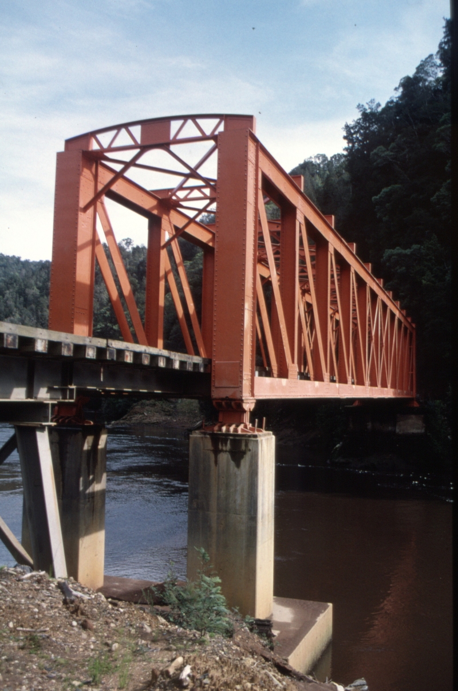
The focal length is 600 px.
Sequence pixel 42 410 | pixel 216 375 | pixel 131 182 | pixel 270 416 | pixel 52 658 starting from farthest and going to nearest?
pixel 270 416 > pixel 131 182 > pixel 216 375 > pixel 42 410 > pixel 52 658

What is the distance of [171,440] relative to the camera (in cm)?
5044

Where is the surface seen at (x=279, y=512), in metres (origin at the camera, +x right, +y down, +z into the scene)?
(2.06, 6.81, 24.25)

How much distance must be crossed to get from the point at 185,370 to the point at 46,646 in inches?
232

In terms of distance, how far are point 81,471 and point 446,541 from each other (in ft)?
46.4

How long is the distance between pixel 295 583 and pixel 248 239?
9506 mm

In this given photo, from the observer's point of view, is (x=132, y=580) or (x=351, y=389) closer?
(x=132, y=580)

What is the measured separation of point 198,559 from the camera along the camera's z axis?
402 inches

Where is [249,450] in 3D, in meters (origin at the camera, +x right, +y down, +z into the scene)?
(0.35, 1.81, 10.28)

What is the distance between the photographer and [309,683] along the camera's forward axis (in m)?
8.04

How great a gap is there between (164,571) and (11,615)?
371 inches

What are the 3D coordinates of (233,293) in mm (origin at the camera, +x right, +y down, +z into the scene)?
(90, -949, 10961)

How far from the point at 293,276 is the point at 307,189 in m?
56.4

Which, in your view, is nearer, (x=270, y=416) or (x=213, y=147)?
(x=213, y=147)

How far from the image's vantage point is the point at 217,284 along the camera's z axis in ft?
36.4

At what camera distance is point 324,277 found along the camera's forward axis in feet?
57.3

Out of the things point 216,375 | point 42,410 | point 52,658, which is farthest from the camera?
point 216,375

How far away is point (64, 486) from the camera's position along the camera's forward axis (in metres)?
12.3

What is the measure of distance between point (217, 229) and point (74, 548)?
699 cm

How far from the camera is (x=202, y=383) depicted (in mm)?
12484

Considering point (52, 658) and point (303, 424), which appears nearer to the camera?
point (52, 658)

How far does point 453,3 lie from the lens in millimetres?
2721

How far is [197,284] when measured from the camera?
59156mm
